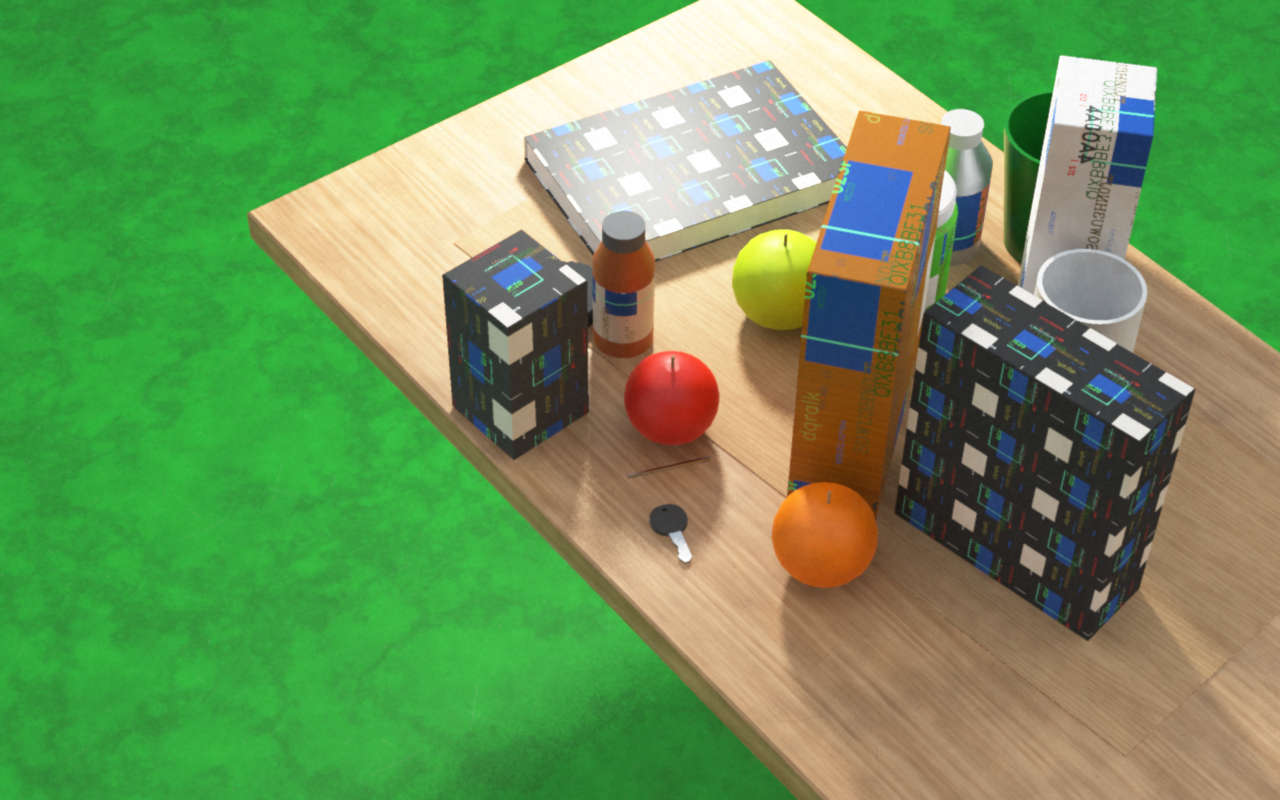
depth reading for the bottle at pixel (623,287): 1.50 m
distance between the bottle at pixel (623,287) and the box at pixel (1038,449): 0.33 m
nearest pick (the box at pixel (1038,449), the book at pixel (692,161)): The box
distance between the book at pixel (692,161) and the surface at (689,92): 0.08 m
